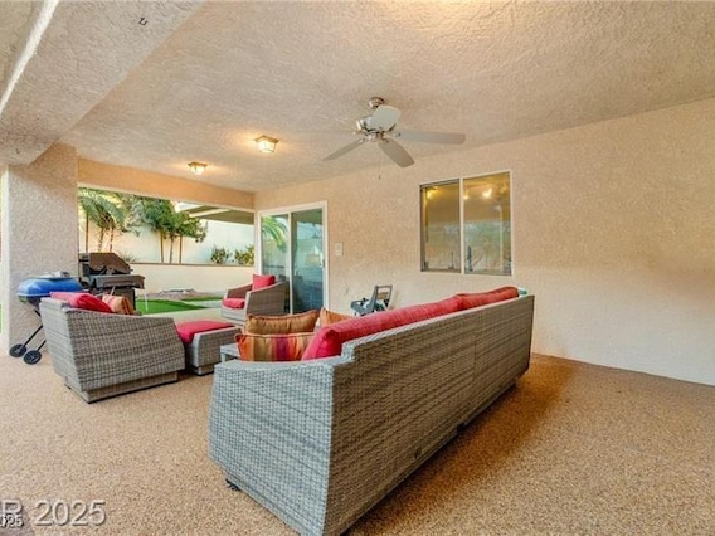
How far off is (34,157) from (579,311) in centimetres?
611

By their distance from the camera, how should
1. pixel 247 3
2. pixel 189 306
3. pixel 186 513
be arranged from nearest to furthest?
pixel 186 513
pixel 247 3
pixel 189 306

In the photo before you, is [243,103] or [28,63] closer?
[28,63]

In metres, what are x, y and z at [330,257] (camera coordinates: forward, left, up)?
(6.09, 0.48, 0.19)

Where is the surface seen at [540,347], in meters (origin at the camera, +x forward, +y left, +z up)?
(4.05, -2.16, -0.94)

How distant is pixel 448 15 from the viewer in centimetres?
201

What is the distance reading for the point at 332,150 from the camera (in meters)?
4.54

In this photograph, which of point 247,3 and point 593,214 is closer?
point 247,3

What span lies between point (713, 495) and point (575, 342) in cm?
230

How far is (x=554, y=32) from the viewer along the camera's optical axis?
218 centimetres

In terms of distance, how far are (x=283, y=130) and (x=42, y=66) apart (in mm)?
2068

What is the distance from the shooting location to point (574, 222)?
3.76 meters

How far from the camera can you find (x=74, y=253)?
4.29 meters

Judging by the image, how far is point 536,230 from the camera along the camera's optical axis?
4.01 metres

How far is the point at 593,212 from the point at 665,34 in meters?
1.78

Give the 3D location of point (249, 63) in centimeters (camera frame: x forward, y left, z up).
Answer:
(250, 78, 149)

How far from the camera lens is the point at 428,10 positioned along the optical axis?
197 centimetres

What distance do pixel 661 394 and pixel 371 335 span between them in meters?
2.93

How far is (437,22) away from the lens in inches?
81.3

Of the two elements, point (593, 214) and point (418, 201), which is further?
point (418, 201)

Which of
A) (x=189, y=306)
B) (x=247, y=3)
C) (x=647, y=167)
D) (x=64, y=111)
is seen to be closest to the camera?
(x=247, y=3)

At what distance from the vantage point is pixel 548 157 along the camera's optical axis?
392 cm

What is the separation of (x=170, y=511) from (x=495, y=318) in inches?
82.2
